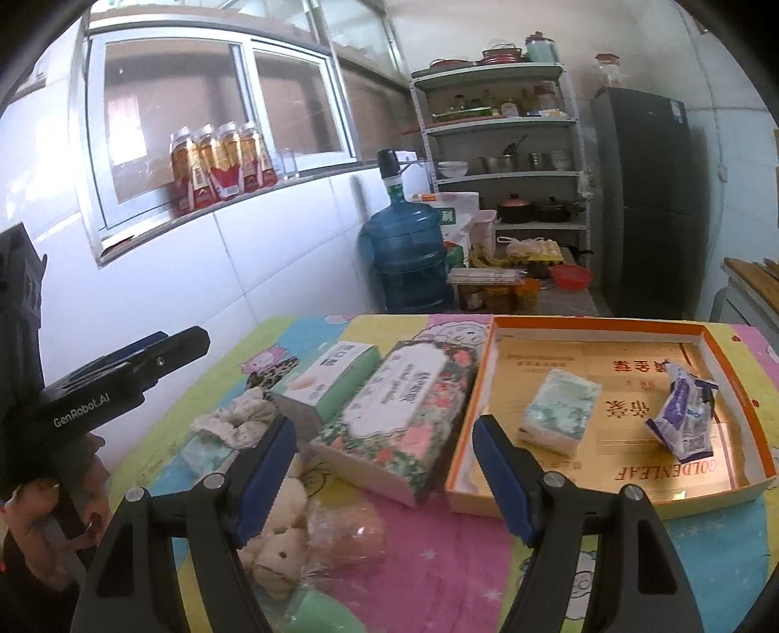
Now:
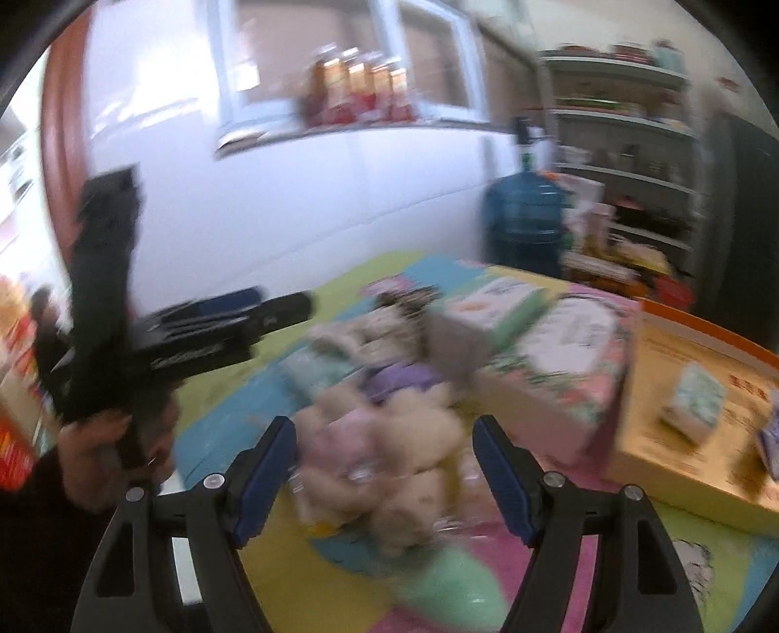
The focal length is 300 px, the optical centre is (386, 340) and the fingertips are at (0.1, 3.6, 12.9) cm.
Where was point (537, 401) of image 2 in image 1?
[361, 463]
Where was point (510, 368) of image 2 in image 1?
[334, 437]
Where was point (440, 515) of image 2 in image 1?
[302, 564]
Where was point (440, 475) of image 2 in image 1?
[297, 533]
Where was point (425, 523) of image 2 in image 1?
[288, 574]
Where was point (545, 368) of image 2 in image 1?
[359, 433]
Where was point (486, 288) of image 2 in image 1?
[321, 359]
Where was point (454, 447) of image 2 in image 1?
[302, 509]
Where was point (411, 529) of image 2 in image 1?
[280, 578]
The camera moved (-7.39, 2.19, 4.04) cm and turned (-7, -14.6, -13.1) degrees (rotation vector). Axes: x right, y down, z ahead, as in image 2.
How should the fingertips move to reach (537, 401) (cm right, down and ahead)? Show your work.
Same point in image 1: (361, 463)
Lens distortion: too large to triangulate
Depth by eye: about 15.7 cm
Right of the camera: about 8.9 cm
Down from the camera: about 3.6 cm
Offset = (right, down, depth) - fingertips = (8.9, 3.6, 15.7) - (0.1, 3.6, 12.9) = (8.8, 0.0, 2.8) cm
Would the fingertips close on that exact spot? no
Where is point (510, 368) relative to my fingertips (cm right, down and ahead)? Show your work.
Same point in image 1: (334, 437)
Lens distortion: too large to triangulate
Depth by eye: about 17.4 cm
Right of the camera: about 7.7 cm
Down from the camera: about 1.8 cm
Offset = (right, down, depth) - fingertips = (7.7, 1.8, 17.4) - (0.1, 3.6, 12.9) = (7.6, -1.8, 4.5) cm
Would the fingertips close on that exact spot? no
